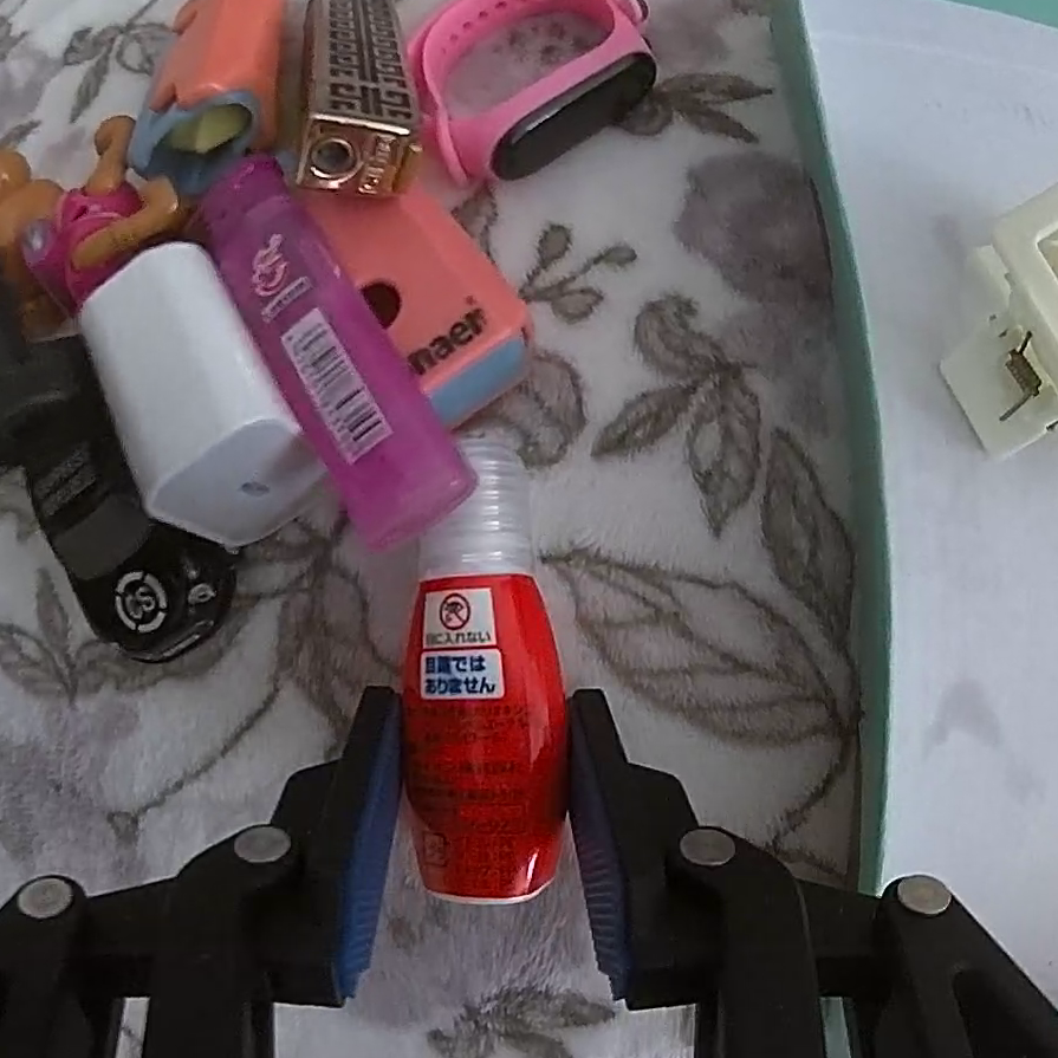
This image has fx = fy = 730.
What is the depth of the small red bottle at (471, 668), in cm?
11.7
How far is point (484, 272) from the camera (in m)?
0.120
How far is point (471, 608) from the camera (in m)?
0.113
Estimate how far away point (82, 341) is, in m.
0.118
